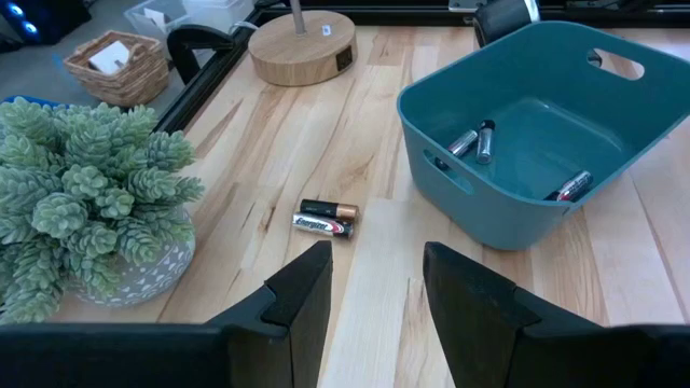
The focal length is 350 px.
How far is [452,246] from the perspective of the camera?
0.27 m

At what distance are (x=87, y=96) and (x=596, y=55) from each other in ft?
8.59

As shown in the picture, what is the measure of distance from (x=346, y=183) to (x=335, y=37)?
8.64 inches

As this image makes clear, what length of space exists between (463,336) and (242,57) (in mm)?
494

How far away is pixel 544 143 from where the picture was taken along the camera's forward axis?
0.32 meters

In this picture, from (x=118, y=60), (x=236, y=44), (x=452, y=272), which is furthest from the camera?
(x=118, y=60)

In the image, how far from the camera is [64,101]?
2.11 metres

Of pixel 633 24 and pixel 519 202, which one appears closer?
pixel 519 202

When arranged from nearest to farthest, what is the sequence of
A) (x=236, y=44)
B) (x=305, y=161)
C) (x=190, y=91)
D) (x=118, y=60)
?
(x=305, y=161) < (x=190, y=91) < (x=236, y=44) < (x=118, y=60)

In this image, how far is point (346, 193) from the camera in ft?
1.02

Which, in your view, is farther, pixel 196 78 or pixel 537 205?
pixel 196 78

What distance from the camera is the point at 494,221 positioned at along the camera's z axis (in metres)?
0.23

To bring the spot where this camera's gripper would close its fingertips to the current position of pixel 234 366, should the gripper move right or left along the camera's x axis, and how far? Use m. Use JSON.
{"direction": "left", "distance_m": 0.023}

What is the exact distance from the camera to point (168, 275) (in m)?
0.25

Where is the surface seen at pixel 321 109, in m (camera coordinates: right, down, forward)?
(-0.030, -0.099, 0.393)

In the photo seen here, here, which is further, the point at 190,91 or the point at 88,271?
the point at 190,91

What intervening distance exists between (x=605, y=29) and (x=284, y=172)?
0.44 m

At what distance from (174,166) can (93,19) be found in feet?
11.66

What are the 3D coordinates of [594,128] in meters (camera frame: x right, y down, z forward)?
(0.230, -0.064, 0.322)

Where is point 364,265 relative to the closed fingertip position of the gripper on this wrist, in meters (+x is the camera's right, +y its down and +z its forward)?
(0.002, 0.033, 0.155)

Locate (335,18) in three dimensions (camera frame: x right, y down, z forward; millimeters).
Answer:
(-17, -238, 464)

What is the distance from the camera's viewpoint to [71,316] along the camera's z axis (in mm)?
260

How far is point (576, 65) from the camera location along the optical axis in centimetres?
31.5

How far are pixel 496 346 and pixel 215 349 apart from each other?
5.1 cm

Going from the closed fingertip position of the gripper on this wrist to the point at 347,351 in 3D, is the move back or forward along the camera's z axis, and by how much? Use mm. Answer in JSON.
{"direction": "forward", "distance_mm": 117}

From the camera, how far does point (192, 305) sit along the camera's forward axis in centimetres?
25.7

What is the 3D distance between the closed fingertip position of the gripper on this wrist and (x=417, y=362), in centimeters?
14.2
